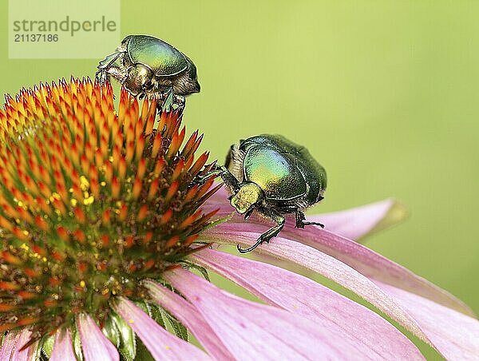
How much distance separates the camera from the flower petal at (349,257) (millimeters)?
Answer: approx. 168 mm
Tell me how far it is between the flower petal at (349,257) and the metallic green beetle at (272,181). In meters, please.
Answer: approx. 0.025 m
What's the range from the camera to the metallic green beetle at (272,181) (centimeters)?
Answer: approx. 14.7 cm
